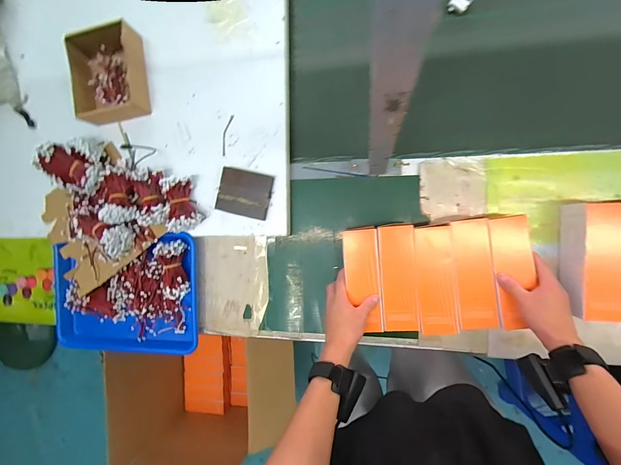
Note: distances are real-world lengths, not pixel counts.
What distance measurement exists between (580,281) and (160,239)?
71.6 cm

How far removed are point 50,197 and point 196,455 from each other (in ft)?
3.867

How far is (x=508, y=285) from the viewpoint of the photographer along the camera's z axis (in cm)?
46.6

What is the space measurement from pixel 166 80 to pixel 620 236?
81.3 cm

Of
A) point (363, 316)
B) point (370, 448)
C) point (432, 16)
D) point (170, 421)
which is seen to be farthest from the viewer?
point (170, 421)

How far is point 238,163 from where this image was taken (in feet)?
1.918

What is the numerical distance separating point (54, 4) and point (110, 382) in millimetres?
1021

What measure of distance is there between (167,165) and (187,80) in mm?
170

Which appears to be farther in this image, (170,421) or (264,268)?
(170,421)

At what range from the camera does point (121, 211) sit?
1.877 feet

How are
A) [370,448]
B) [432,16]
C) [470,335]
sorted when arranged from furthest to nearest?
[432,16] > [470,335] > [370,448]

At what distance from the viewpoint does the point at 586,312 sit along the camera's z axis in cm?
45.1

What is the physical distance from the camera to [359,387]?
463mm

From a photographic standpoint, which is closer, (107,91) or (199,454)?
(107,91)

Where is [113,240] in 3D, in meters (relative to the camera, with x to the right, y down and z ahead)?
(-0.362, 0.015, 0.566)

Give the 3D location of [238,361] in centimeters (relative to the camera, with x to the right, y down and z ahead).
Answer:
(-31.3, 56.2, 134.5)

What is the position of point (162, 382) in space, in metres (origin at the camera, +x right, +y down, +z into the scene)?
(-0.565, 0.574, 1.175)

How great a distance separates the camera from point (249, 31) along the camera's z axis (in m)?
0.583

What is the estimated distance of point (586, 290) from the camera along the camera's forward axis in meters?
0.453

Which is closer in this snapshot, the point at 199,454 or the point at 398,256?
the point at 398,256

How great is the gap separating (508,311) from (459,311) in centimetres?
6.8

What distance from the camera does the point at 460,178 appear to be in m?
0.541

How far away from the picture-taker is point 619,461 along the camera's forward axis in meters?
0.312
